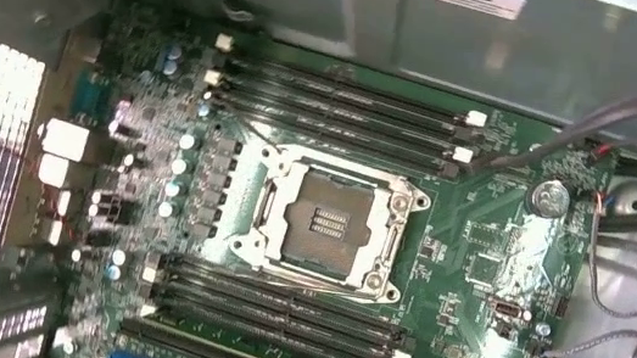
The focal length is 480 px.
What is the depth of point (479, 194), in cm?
27.5
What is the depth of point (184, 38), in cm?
28.5
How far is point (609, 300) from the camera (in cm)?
28.3
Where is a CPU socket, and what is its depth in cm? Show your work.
Position in the image: (330, 216)
Edges: (257, 204), (397, 247)
Size in pixels = √((397 − 257)² + (247 − 204)²) = 146 px
Real size ≈ 8.5 cm
Distance from the camera = focal length × real size ÷ size in pixels = 480 × 8.5 ÷ 146 = 27.9 cm
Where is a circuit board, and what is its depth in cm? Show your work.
Position in the image: (479, 279)
Edges: (80, 249), (539, 356)
Size in pixels = √((539 − 80)² + (356 − 249)²) = 471 px
Real size ≈ 27.9 cm
Distance from the camera = focal length × real size ÷ size in pixels = 480 × 27.9 ÷ 471 = 28.4 cm
